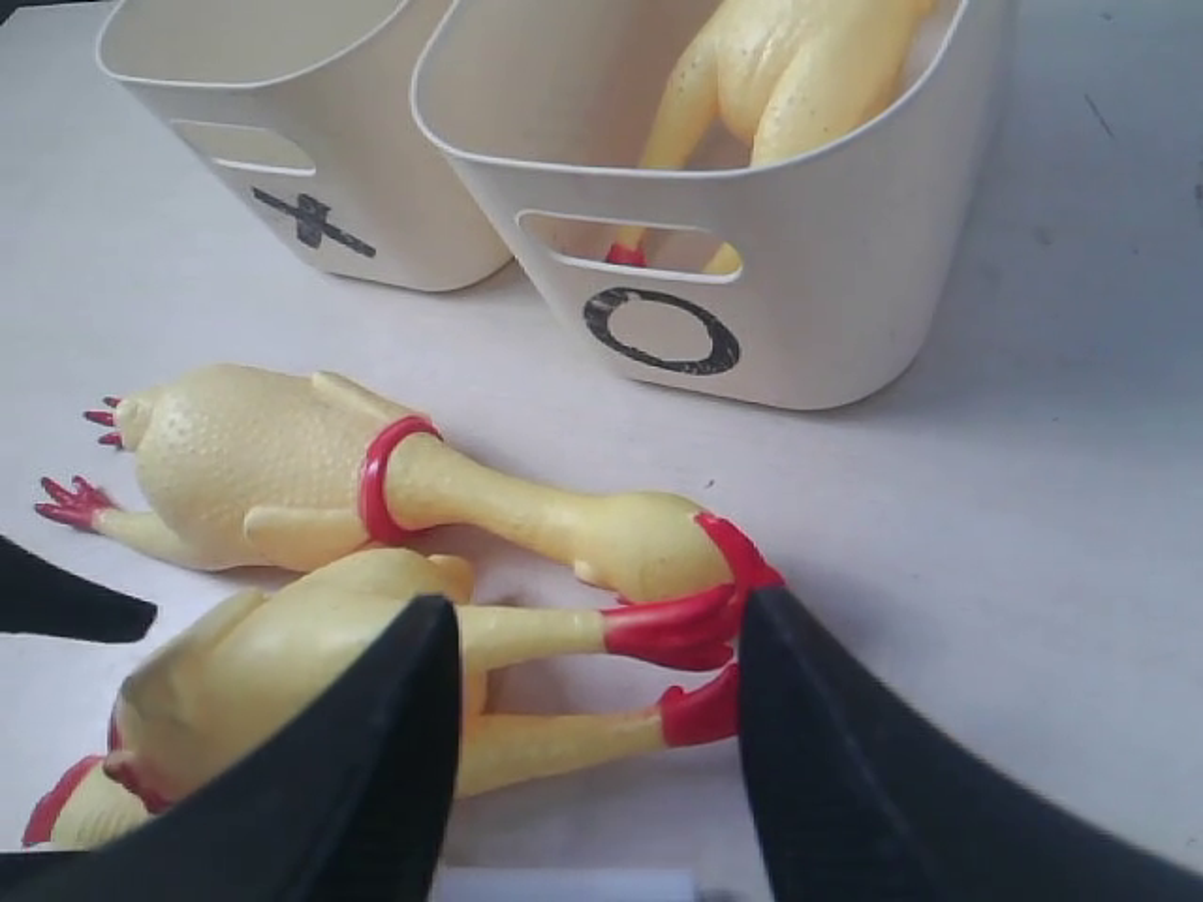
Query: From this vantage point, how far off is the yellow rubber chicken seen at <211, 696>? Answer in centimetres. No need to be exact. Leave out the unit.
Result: 26
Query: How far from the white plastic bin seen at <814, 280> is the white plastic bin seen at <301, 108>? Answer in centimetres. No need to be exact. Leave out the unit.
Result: 21
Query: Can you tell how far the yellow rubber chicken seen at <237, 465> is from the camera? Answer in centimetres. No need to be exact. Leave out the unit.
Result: 36
